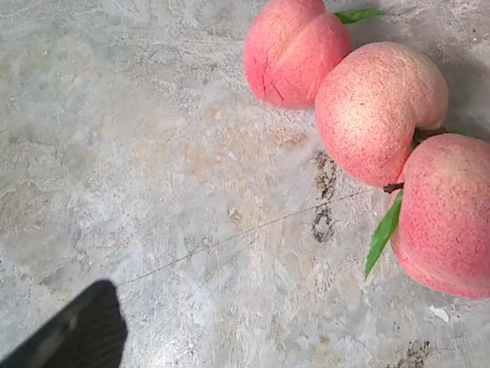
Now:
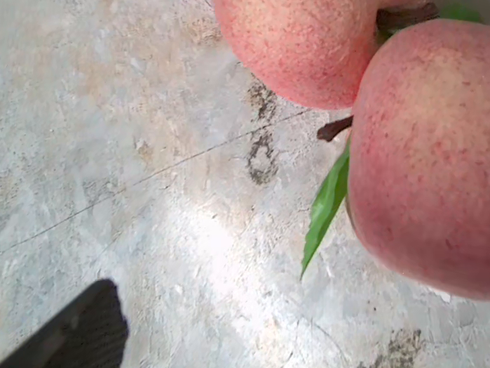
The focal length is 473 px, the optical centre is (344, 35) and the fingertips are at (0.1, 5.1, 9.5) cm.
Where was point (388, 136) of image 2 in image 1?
[427, 184]
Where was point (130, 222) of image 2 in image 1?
[221, 268]
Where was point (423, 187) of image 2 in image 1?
[445, 209]
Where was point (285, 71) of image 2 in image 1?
[364, 154]
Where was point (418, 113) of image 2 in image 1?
[443, 173]
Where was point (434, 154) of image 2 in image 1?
[451, 192]
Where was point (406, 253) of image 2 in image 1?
[434, 248]
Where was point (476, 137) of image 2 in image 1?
[472, 185]
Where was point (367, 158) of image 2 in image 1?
[415, 196]
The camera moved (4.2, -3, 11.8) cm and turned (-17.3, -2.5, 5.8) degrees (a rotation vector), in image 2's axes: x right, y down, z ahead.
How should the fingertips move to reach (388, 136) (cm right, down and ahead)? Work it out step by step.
In image 1: (427, 184)
Lens distortion: small, but non-square pixels can throw off triangulation
Depth by eye ~ 11.5 cm
Right of the camera ~ 1.1 cm
Down from the camera ~ 2.3 cm
Offset = (right, down, depth) - fingertips = (1.1, 2.3, 11.5) - (0.1, 5.1, 9.5) = (1.0, -2.8, 2.0) cm
Between the fingers? no
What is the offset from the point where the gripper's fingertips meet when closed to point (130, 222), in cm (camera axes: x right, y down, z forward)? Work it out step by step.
In image 1: (221, 268)
Lens distortion: small
Corrected for the turn = (221, 268) rotated by (17.3, 2.5, -5.8) degrees = (268, 117)
Shift in x = 268 - 130 = 138 px
Pixels from centre = 268 - 344 = -76 px
Depth = (focal length * move right - pixels from centre * move ahead) / shift = (473 * 4.2 - (-76) * 11.8) / 138 = (1986.6 - (-896.8)) / 138 = 2883.4 / 138 = 20.9 cm
Right of the camera ~ -9.5 cm
Down from the camera ~ 7.8 cm
Offset = (right, down, depth) - fingertips = (-9.5, 7.8, 20.9) - (0.1, 5.1, 9.5) = (-9.6, 2.7, 11.4) cm
Between the fingers? no
